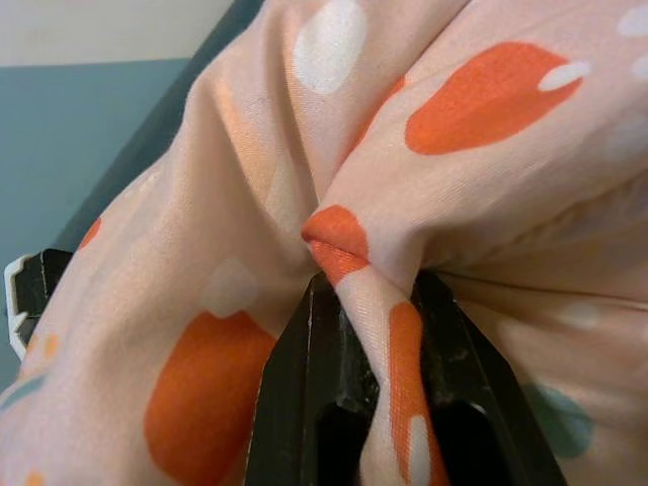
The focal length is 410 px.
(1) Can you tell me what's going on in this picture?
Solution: Two black gripper fingers are pinching a bunched-up piece of pale pink fabric with orange, white and teal spots.
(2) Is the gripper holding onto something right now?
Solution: Yes, some patterned fabric.
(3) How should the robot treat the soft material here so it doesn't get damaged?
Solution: Keep a firm but gentle pinch and move it slowly so the cloth doesn't snag or tear.
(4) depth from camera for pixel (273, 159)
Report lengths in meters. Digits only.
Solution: 0.092
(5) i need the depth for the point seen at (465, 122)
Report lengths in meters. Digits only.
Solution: 0.067
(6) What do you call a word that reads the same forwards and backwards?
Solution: A palindrome.
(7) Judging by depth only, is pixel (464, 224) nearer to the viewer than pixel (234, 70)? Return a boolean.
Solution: true
